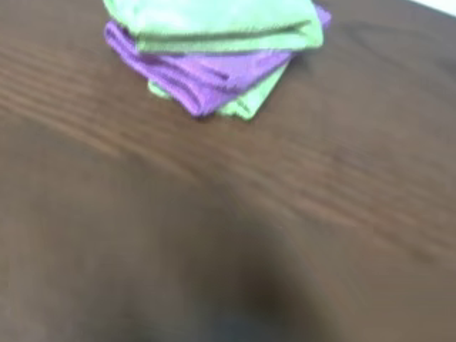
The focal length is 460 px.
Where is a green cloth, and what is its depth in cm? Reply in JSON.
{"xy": [195, 2], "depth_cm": 31.2}
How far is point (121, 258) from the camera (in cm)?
28.9
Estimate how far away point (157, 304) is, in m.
0.278
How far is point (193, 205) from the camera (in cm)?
31.9
